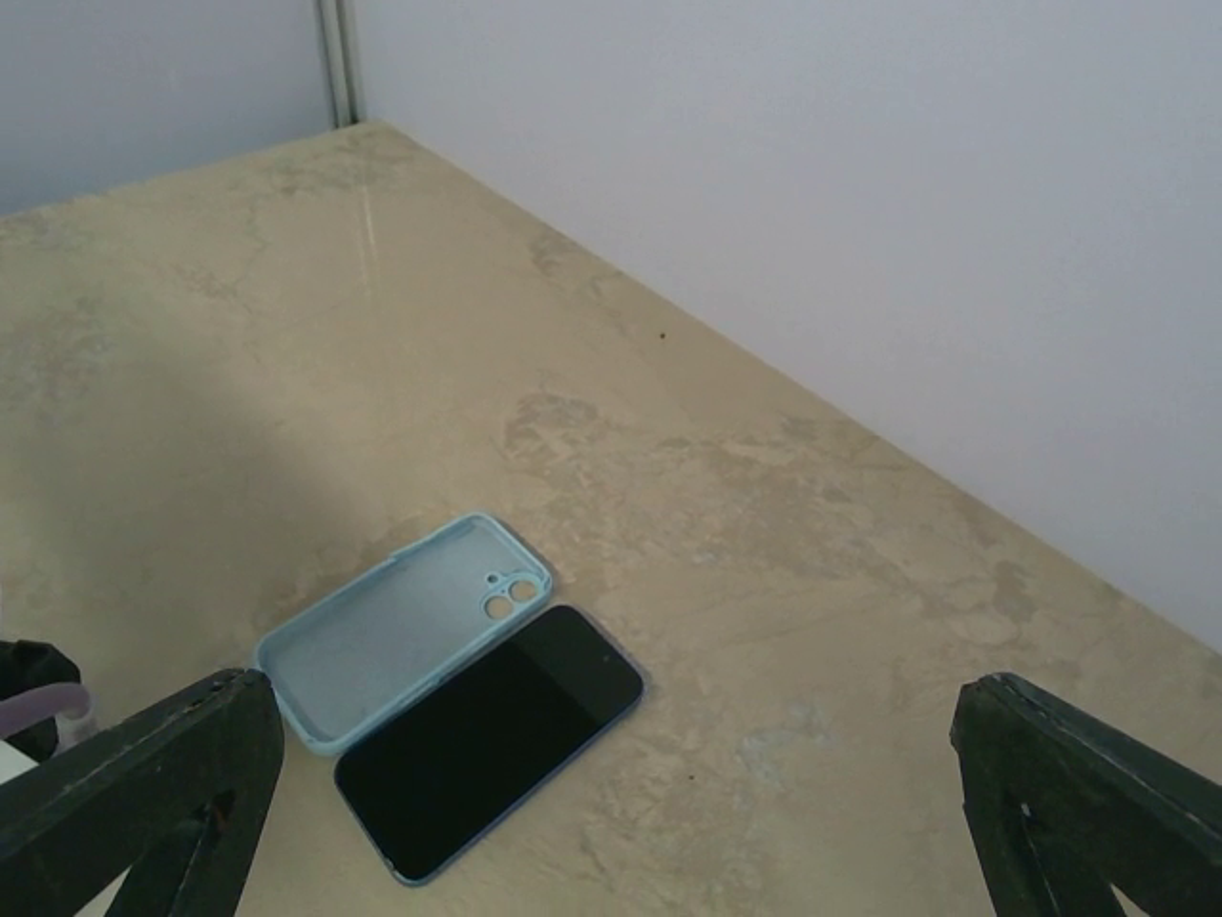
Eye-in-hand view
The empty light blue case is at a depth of 0.398 meters.
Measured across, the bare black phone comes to 0.069 meters.
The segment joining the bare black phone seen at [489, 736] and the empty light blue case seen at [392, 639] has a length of 0.078 meters.
